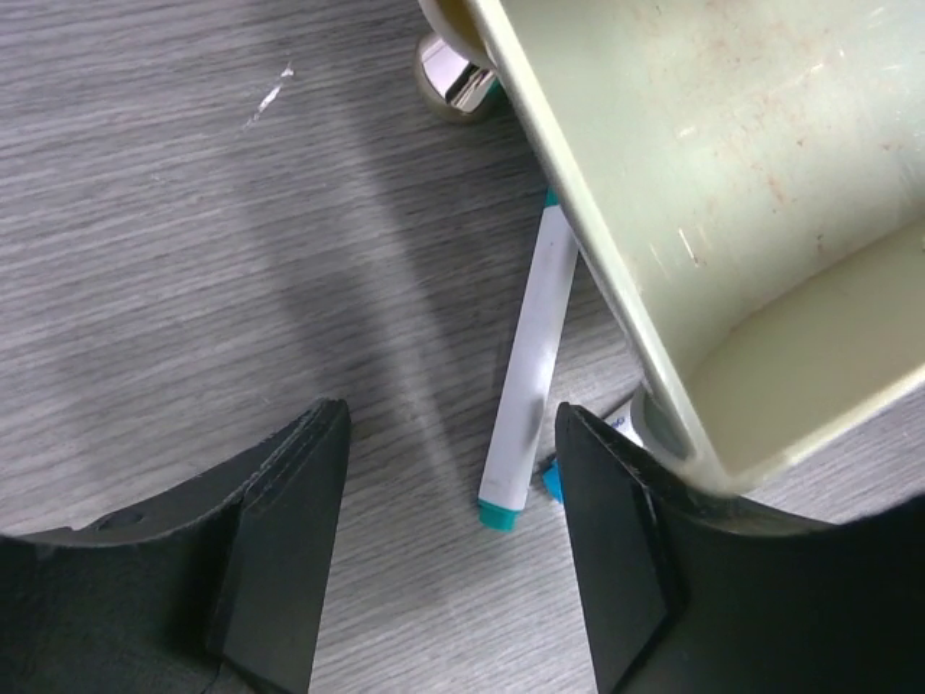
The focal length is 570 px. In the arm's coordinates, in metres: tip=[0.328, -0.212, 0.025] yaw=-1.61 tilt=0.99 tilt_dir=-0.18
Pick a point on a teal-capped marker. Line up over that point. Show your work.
Teal-capped marker: pixel (515, 437)
Spot straight below the gripper: (443, 418)
Offset right in the picture ≈ 0.020 m
Offset up in the picture ≈ -0.005 m
Picture right, in the arm's axes = (cos(yaw), sin(yaw)) = (cos(-1.61), sin(-1.61)) = (-0.039, -0.999)
Picture up, in the arm's axes = (-sin(yaw), cos(yaw)) = (0.999, -0.039)
Move = offset right × picture right + offset up × picture up = 0.020 × (-0.039, -0.999) + (-0.005) × (0.999, -0.039) = (-0.006, -0.020) m
New position = tip + move = (0.328, -0.212) + (-0.006, -0.020) = (0.322, -0.232) m
Length of the move = √((-0.006)² + (-0.020)²) = 0.021 m
Lined up to begin with (within 0.02 m)? 0.021 ≥ 0.02, so no
